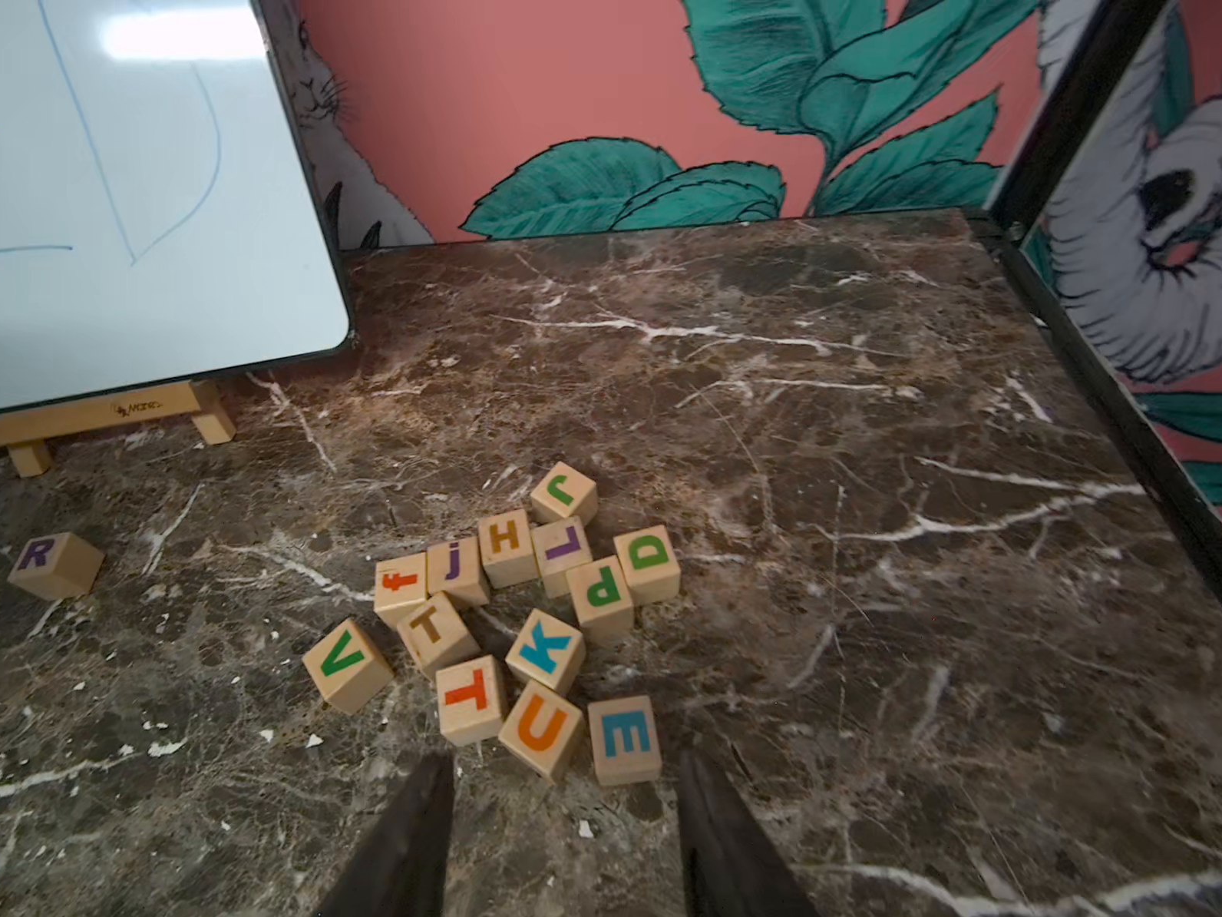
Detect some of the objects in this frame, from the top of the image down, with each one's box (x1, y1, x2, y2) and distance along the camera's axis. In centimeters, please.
wooden letter block: [530, 462, 597, 523]; 31.3 cm
wooden letter block: [479, 509, 539, 589]; 29.2 cm
wooden letter block: [532, 517, 593, 598]; 29.2 cm
wooden letter block: [614, 525, 681, 606]; 27.8 cm
wooden letter block: [8, 532, 104, 601]; 32.9 cm
wooden letter block: [427, 535, 490, 607]; 29.2 cm
wooden letter block: [373, 553, 428, 629]; 29.1 cm
wooden letter block: [567, 557, 634, 643]; 27.0 cm
wooden letter block: [398, 594, 481, 677]; 27.0 cm
wooden letter block: [506, 609, 586, 694]; 25.8 cm
wooden letter block: [302, 619, 394, 714]; 26.7 cm
wooden letter block: [435, 656, 507, 746]; 24.9 cm
wooden letter block: [498, 681, 584, 783]; 24.0 cm
wooden letter block: [588, 696, 662, 786]; 23.1 cm

